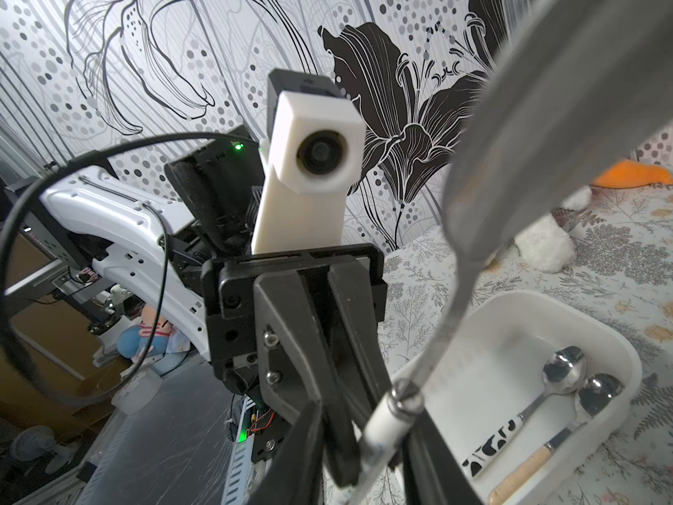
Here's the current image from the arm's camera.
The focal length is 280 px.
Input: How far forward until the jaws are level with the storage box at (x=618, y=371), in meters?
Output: Approx. 0.14 m.
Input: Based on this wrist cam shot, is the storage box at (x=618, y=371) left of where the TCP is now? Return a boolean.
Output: False
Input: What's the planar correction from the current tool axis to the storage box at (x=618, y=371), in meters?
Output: Right 0.24 m, down 0.13 m.
